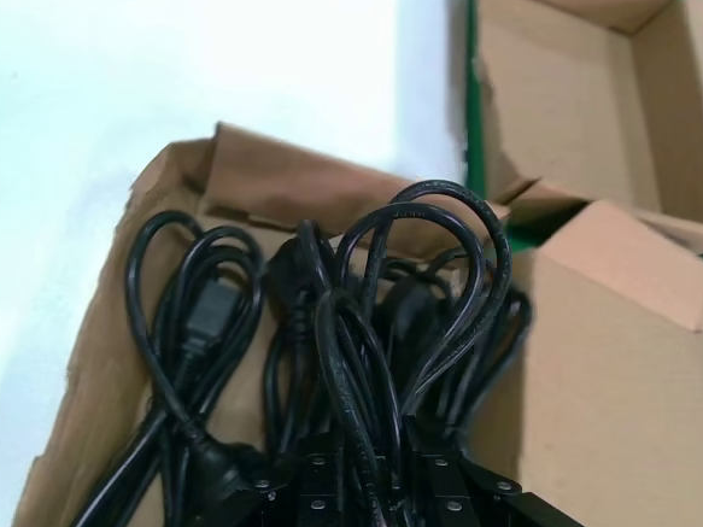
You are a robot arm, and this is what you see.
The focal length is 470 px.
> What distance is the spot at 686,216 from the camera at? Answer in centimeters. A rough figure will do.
38 cm
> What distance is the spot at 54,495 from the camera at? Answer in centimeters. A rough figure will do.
19 cm
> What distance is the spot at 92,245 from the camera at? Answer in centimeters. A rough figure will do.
26 cm
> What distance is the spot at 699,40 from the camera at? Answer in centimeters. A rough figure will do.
41 cm
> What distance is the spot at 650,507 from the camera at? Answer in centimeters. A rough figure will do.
30 cm
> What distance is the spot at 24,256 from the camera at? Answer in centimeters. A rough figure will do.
24 cm
